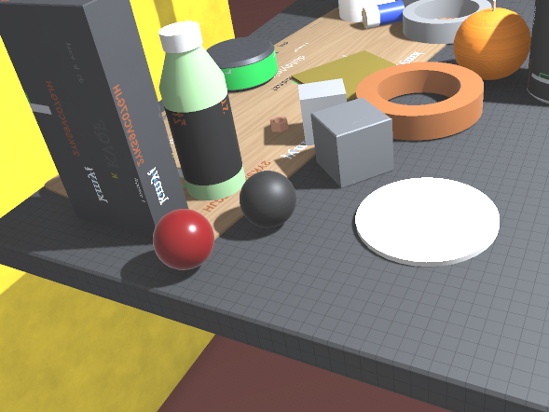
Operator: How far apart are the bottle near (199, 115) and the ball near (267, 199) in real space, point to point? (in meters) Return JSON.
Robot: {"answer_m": 0.085}
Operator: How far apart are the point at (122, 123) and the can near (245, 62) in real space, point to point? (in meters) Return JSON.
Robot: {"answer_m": 0.273}
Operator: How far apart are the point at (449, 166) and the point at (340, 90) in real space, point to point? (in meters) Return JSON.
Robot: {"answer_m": 0.114}
